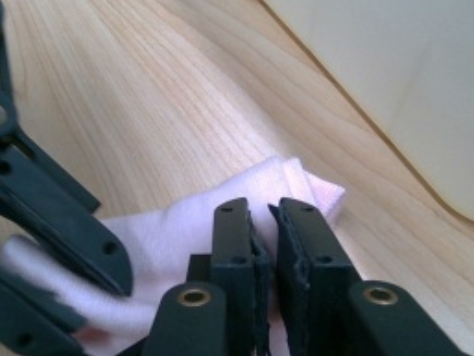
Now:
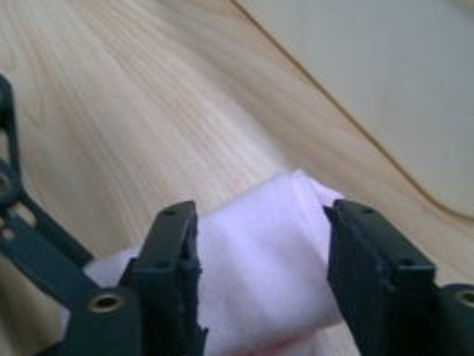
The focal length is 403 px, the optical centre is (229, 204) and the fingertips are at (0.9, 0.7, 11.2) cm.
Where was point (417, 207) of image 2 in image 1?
[429, 212]
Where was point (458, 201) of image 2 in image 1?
out of view
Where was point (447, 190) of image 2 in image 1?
[462, 198]
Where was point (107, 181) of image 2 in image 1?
[92, 161]
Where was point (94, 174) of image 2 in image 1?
[78, 152]
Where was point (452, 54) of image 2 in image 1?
out of view
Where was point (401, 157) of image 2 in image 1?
[415, 157]
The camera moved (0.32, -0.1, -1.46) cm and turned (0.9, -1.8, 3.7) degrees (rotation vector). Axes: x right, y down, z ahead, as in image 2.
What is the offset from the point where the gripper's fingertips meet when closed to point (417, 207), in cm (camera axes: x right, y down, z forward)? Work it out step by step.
Same point in image 1: (429, 212)
Lens distortion: small
With the camera's turn undone = (429, 212) rotated by (-0.9, 1.8, -3.7) degrees = (445, 205)
Disparity in x = 445 - 417 = 28 px
Pixels from centre = 445 - 229 = 216 px
Depth = (focal length * move right - pixels from centre * move ahead) / disparity = (403 * 0.32 - 216 * (-1.46)) / 28 = (128.96 - (-315.36)) / 28 = 444.32 / 28 = 15.9 cm
Right of the camera = (x - centre x) * depth / focal length = (417 - 229) * 15.9 / 403 = 7.4 cm
Down from the camera = (y - centre y) * depth / focal length = (207 - 204) * 15.9 / 403 = 0.1 cm
From the fingertips = (right, down, depth) - fingertips = (7.4, 0.1, 15.9) - (0.9, 0.7, 11.2) = (6.5, -0.6, 4.7) cm
Would the fingertips close on that exact spot? no
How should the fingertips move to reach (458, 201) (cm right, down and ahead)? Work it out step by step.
Same point in image 1: out of view, so can't triangulate
Depth by eye: about 14.7 cm
Right of the camera = (x - centre x) * depth / focal length = (458 - 229) * 14.7 / 403 = 8.4 cm
Down from the camera = (y - centre y) * depth / focal length = (201 - 204) * 14.7 / 403 = -0.1 cm
From the fingertips = (right, down, depth) - fingertips = (8.4, -0.1, 14.7) - (0.9, 0.7, 11.2) = (7.5, -0.8, 3.5) cm
Would the fingertips close on that exact spot? no
